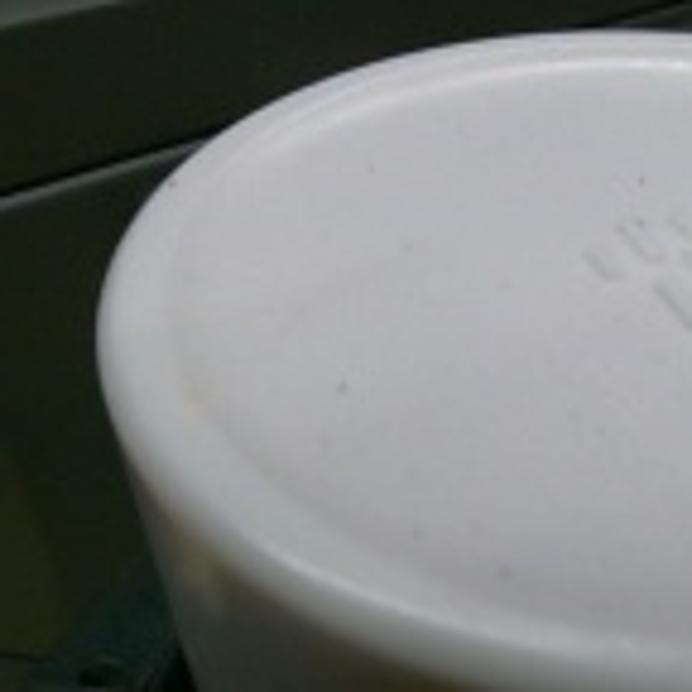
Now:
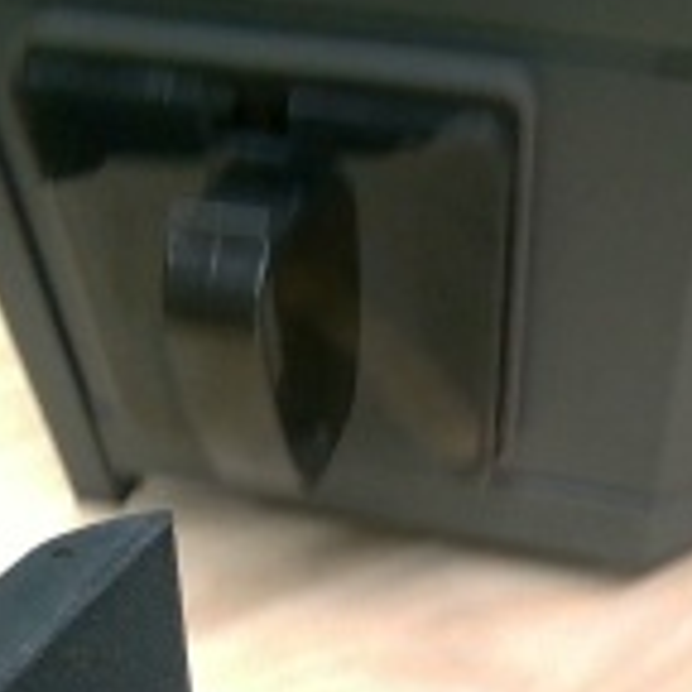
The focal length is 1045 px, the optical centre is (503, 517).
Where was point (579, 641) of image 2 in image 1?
out of view
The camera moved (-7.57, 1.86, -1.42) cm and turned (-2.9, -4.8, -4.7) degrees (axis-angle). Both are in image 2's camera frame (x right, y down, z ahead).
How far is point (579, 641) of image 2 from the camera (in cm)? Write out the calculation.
In image 1: out of view, so can't triangulate
Depth ≈ 20.0 cm
